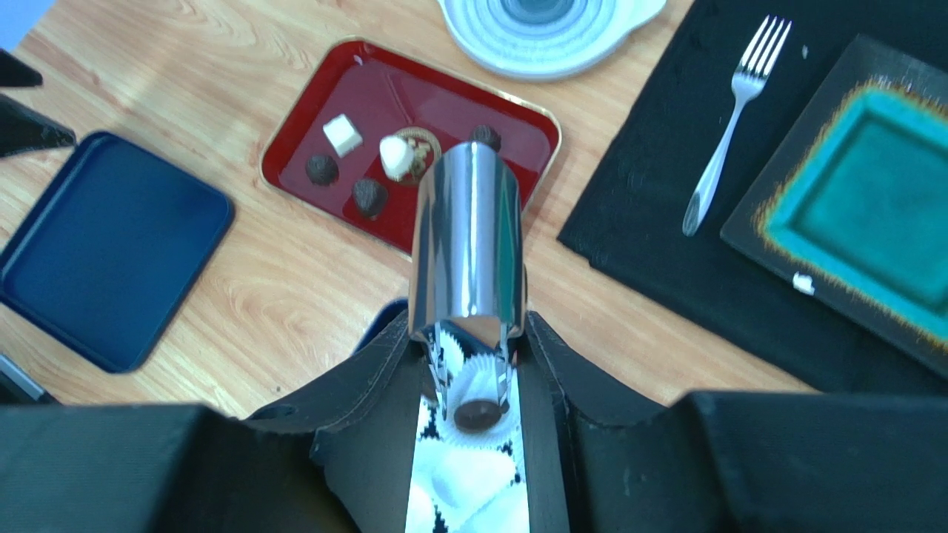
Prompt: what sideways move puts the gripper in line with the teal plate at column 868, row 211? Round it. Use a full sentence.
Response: Centering the tool tip on the teal plate at column 868, row 211 calls for a sideways translation of 31cm right.

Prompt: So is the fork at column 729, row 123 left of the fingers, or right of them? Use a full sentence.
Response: For alignment with the fork at column 729, row 123, the direction of travel is right.

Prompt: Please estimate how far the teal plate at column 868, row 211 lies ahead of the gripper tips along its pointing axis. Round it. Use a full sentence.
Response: The fingertips would come level with the teal plate at column 868, row 211 after a forward move of 18cm.

